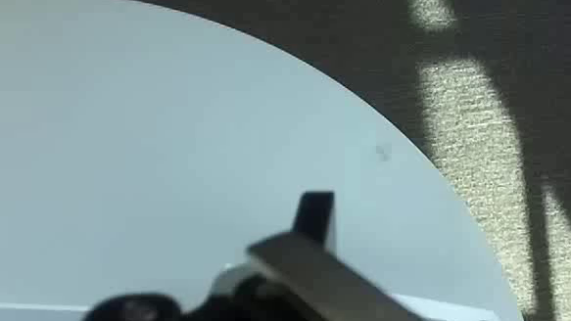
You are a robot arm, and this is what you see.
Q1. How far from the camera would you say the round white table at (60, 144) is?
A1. Maybe 67.4 cm.

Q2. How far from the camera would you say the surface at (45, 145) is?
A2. Maybe 67.4 cm.

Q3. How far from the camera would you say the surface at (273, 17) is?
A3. Maybe 135.8 cm.

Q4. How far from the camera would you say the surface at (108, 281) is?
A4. Maybe 69.0 cm.

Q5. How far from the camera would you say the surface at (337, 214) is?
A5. Maybe 67.8 cm.

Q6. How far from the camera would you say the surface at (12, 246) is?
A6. Maybe 68.6 cm.

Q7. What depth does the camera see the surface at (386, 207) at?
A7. 67.8 cm, roughly.

